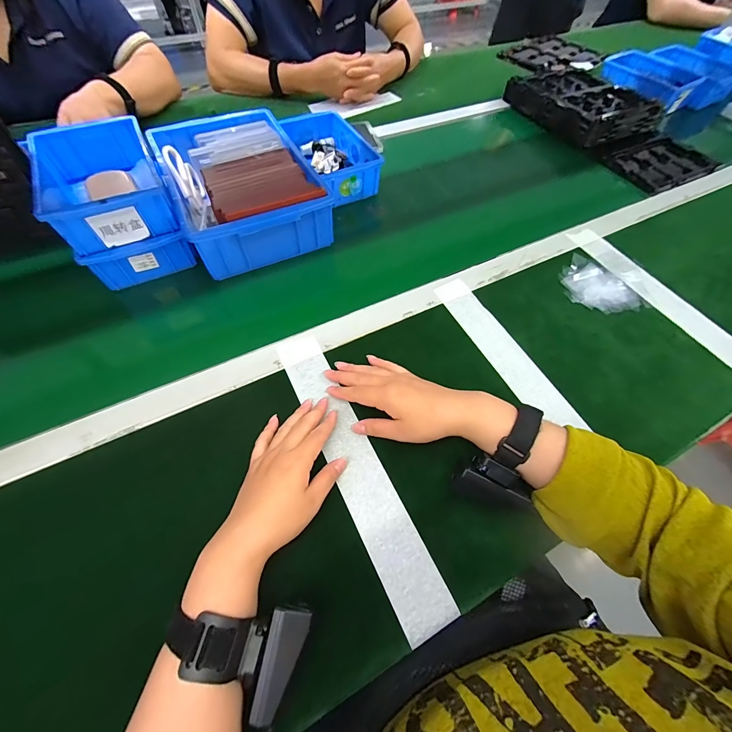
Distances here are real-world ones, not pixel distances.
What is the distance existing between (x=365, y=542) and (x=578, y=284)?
46.3cm

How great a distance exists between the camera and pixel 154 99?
706mm

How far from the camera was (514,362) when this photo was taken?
1.381ft

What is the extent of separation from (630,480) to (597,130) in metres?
0.753

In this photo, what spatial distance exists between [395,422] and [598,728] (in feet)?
0.769

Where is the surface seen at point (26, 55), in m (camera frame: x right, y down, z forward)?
(-0.688, -0.629, 0.662)

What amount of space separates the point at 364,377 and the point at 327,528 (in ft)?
0.524

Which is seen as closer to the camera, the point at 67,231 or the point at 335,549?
the point at 335,549

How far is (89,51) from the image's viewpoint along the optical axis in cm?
70.7

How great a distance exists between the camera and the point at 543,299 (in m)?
0.475

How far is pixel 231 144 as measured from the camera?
1.693ft

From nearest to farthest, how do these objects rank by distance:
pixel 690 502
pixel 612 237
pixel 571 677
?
1. pixel 571 677
2. pixel 690 502
3. pixel 612 237

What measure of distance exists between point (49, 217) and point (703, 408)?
2.566 ft

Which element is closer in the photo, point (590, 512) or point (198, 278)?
point (590, 512)

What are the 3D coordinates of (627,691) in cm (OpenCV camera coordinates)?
(15.6, 19.4, 19.6)

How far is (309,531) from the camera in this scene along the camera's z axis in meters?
0.319

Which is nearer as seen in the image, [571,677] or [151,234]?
[571,677]

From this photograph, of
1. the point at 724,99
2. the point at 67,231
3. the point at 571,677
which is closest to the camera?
the point at 571,677

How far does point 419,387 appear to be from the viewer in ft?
1.139

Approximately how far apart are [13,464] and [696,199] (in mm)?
1149

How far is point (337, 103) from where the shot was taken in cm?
78.1

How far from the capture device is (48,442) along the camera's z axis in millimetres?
351

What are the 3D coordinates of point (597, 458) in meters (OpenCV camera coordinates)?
(0.207, 0.083, 0.292)
